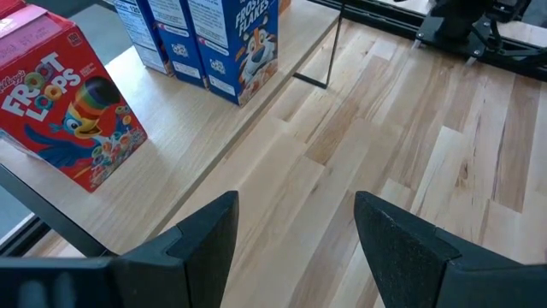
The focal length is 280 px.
Looking at the picture, would you say the blue box near column 234, row 22 is left or right of the red box near column 69, row 121? Answer: Right
Is 87 millimetres forward too short, in the sense that the gripper's fingertips would stop short of the blue box near column 234, row 22? Answer: Yes
